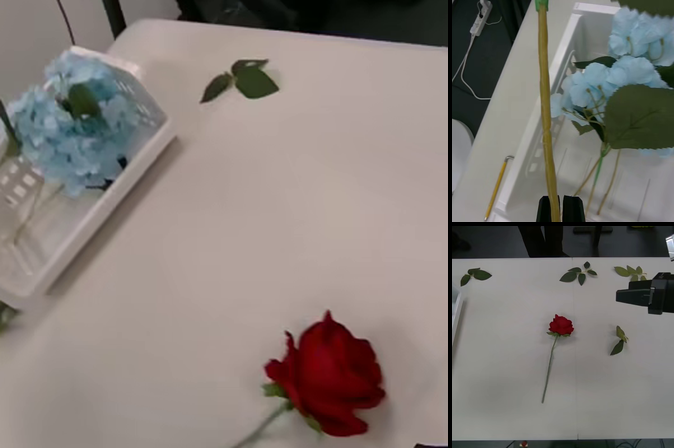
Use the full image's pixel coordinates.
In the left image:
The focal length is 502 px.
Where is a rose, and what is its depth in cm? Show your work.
Pixel: (331, 378)
Edges: (302, 415), (358, 339)
Size in pixels = sqrt((358 - 302)^2 + (415 - 339)^2) = 94 px
True size: about 7.3 cm
Distance = focal length * true size / size in pixels = 502 * 7.3 / 94 = 39.0 cm
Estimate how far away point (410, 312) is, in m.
0.406
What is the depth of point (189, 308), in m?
0.552
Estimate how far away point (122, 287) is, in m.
0.637
